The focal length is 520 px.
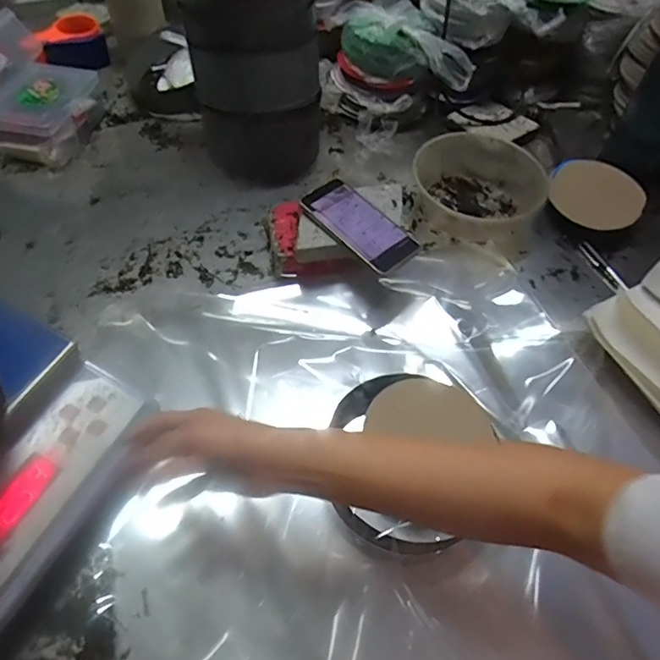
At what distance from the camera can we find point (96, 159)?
86.3 centimetres

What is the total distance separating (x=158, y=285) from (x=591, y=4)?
90.6 cm

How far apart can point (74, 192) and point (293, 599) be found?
67.4cm

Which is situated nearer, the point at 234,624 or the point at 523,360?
the point at 234,624

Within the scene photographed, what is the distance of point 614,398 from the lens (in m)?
0.647

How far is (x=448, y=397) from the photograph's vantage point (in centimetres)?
56.9

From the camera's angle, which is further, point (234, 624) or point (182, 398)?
point (182, 398)

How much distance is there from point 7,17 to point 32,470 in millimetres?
809

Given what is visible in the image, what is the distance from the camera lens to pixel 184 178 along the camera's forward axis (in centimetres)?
85.6

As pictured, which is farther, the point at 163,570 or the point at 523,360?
the point at 523,360

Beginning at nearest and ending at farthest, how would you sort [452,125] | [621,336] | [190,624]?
[190,624] → [621,336] → [452,125]

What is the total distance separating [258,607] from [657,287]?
0.655 metres

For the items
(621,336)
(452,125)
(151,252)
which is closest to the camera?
(621,336)

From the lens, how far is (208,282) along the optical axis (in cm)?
72.7

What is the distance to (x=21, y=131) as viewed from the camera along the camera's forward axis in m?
0.809

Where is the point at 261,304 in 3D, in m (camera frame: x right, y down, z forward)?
(-0.092, -0.035, 0.701)

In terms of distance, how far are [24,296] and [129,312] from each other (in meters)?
0.136

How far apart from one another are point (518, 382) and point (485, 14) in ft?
1.999

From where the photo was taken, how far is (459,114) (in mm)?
931

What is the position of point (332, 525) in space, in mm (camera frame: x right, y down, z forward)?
(2, 202, 534)

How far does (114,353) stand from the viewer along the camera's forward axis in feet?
2.142

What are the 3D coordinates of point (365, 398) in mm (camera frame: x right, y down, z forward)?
(41, 78, 588)

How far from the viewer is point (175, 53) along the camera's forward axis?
3.340 feet
